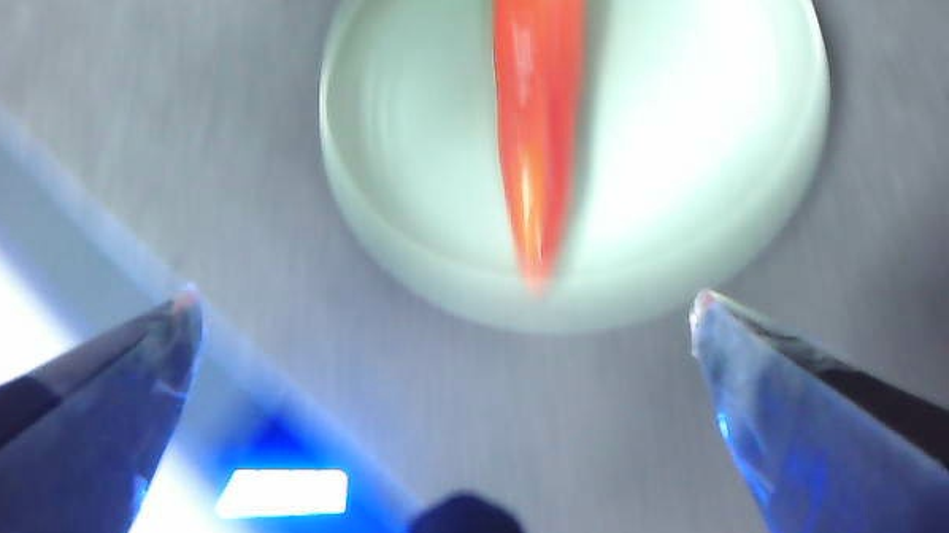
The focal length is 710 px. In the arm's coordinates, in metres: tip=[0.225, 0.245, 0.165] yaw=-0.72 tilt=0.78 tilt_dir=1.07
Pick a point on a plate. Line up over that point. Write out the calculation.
Plate: at (695, 113)
Going straight down, the gripper lands at: (535, 388)
Gap right in the picture: about 0.069 m
Gap up in the picture: about 0.105 m
Picture right, in the arm's axes = (cos(yaw), sin(yaw)) = (cos(-0.72), sin(-0.72)) = (0.752, -0.659)
Picture up, in the arm's axes = (-sin(yaw), cos(yaw)) = (0.659, 0.752)
Move = gap right * picture right + gap up * picture up = 0.069 * (0.752, -0.659) + 0.105 * (0.659, 0.752) = (0.121, 0.033) m
New position = tip + move = (0.225, 0.245) + (0.121, 0.033) = (0.346, 0.278) m
Distance to move = sqrt(0.121^2 + 0.033^2) = 0.125 m
Lined up already (within 0.02 m)? 0.125 >= 0.02, so no
